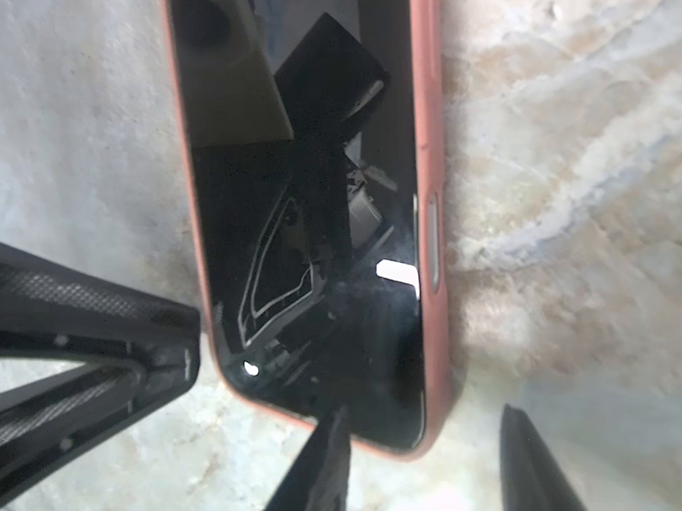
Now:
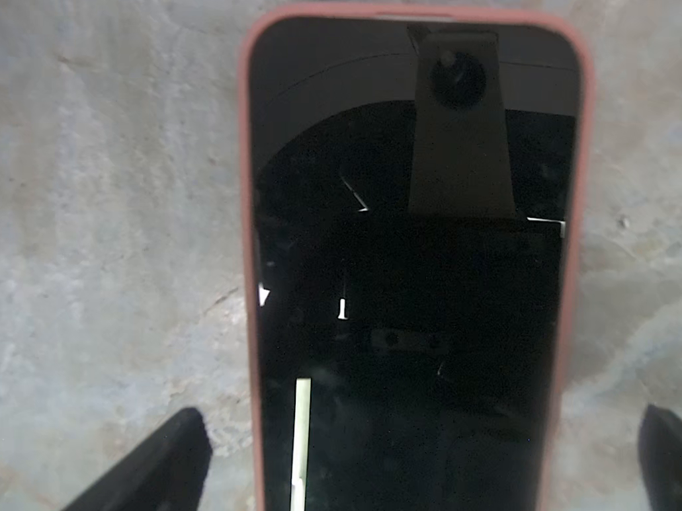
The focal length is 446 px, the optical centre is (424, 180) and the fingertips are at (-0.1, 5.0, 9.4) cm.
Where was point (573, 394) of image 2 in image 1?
[513, 239]
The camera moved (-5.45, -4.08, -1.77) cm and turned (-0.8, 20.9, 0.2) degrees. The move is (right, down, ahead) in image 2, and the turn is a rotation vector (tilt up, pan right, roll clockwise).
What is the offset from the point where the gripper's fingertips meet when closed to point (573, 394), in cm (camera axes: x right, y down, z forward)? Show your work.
Same point in image 1: (513, 239)
Lens distortion: small
Without the rotation = (513, 239) rotated by (0.8, -20.9, -0.2) degrees = (349, 232)
Parallax in x = 349 - 573 = -224 px
Pixels from centre = 349 - 424 = -75 px
Depth = (focal length · move right - pixels from centre · move ahead) / parallax = (446 · (-5.45) - (-75) · (-1.77)) / (-224) = (-2430.7 - 132.75) / (-224) = -2563.45 / (-224) = 11.4 cm
Right of the camera ≈ 3.8 cm
Down from the camera ≈ 5.2 cm
Offset = (right, down, depth) - fingertips = (3.8, 5.2, 11.4) - (-0.1, 5.0, 9.4) = (3.9, 0.2, 2.0) cm
Between the fingers? no
